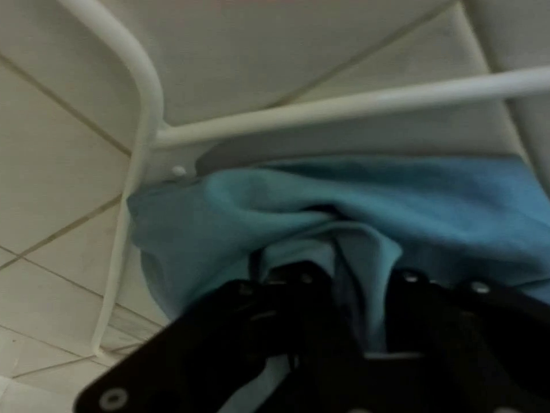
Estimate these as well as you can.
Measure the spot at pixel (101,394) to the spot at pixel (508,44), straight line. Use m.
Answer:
Taking depth into account, the spot at pixel (101,394) and the spot at pixel (508,44) are 0.124 meters apart.
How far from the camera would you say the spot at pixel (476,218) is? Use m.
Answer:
From the lens, the spot at pixel (476,218) is about 0.135 meters away.
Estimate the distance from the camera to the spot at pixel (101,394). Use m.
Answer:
Measured from the camera, the spot at pixel (101,394) is 0.082 meters away.
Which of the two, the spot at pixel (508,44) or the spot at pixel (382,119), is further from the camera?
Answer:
Ranking the spot at pixel (508,44) and the spot at pixel (382,119) by depth, the farther comes out as the spot at pixel (382,119).
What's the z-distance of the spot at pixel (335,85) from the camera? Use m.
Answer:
The range from the camera to the spot at pixel (335,85) is 0.121 meters.
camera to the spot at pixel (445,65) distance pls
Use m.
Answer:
The camera is separated from the spot at pixel (445,65) by 0.114 meters.
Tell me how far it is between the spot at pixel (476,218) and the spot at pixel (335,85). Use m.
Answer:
The spot at pixel (476,218) and the spot at pixel (335,85) sit about 0.062 meters from each other.
